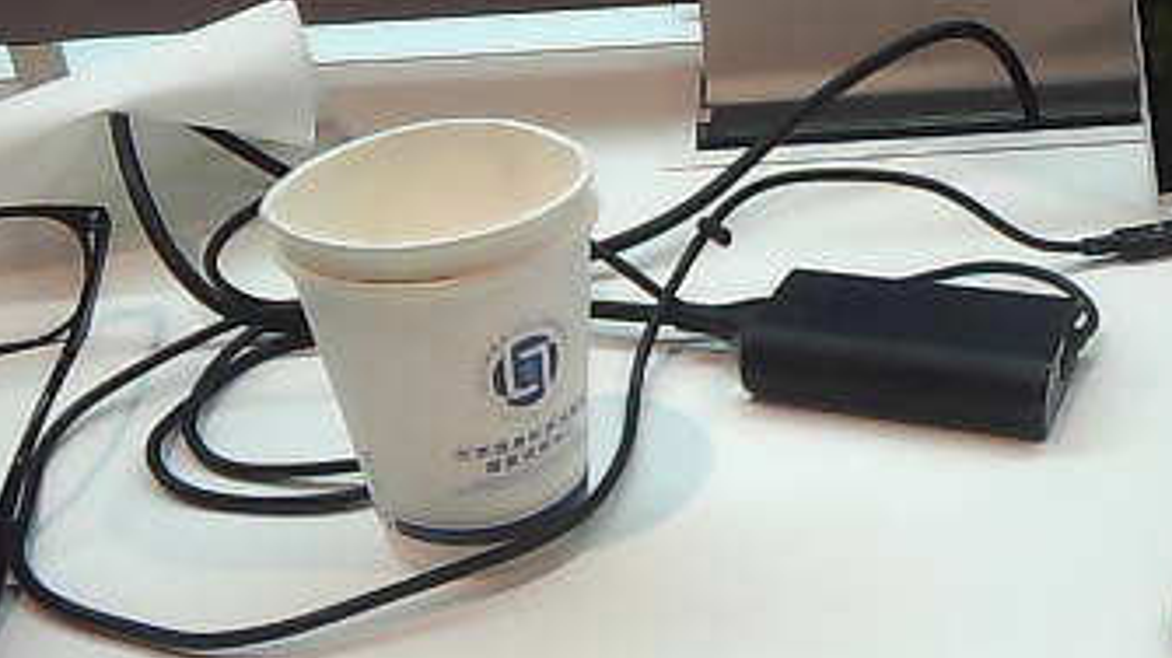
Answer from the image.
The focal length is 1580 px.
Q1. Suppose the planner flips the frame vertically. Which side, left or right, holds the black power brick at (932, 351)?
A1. right

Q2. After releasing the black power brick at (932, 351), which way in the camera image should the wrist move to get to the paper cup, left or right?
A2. left

